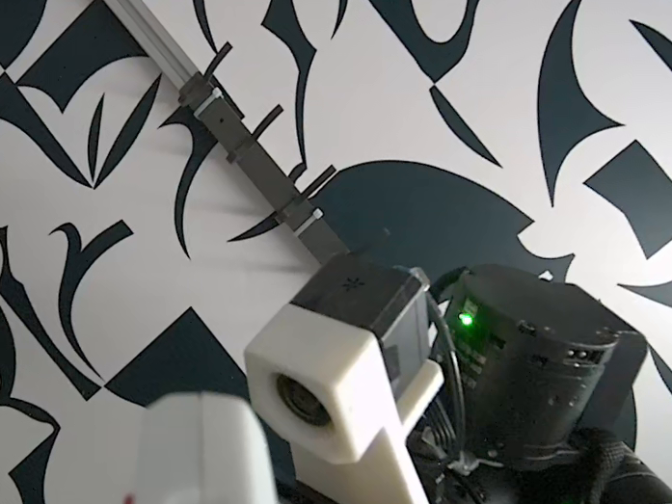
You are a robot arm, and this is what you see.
- pixel [169, 131] depth beyond pixel [495, 493]: 16.4 inches
- pixel [17, 490] depth beyond pixel [313, 305]: 20.4 inches
- pixel [546, 82] depth beyond pixel [346, 376]: 21.7 inches
- pixel [501, 145] observed depth: 27.9 inches
- spatial distance pixel [501, 145] to pixel [546, 82]: 2.7 inches
